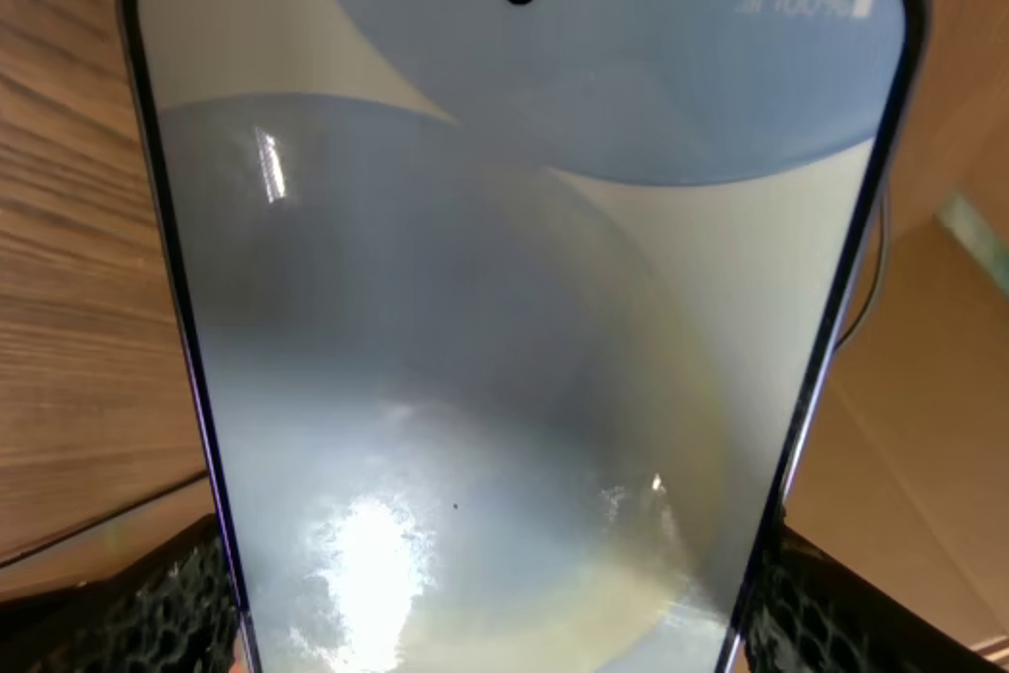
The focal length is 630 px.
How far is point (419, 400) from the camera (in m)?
0.08
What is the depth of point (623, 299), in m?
0.07
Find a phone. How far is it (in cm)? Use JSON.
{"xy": [516, 185], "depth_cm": 6.6}
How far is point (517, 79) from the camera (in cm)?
6.2
